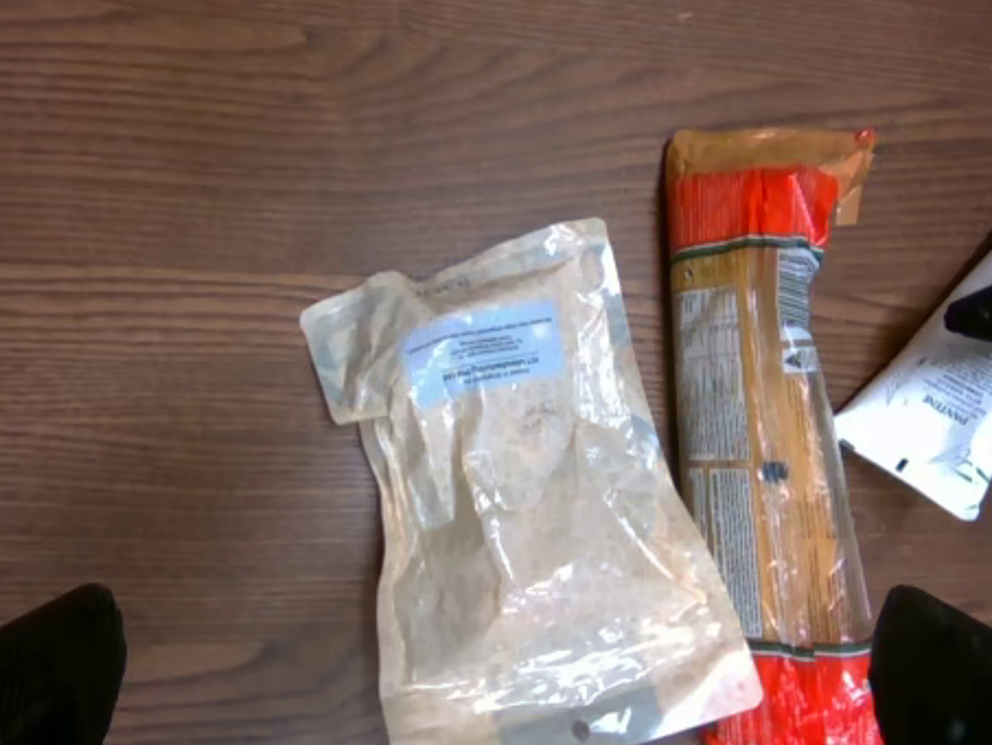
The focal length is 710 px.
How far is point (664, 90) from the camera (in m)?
0.375
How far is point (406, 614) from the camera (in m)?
0.300
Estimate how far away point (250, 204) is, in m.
0.327
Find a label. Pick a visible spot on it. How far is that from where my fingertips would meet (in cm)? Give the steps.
Where the fingertips would meet: pixel (478, 626), depth ≈ 9.5 cm
Label: pixel (485, 349), depth ≈ 30.6 cm
Ahead = object depth - fingertip depth = 30.6 - 9.5 = 21.1 cm
Right of the fingertips ≈ 0.1 cm
Down from the fingertips ≈ -4.5 cm
Distance = √(ahead² + right² + down²) = √(21.1² + 0.1² + (-4.5)²) = 21.6 cm
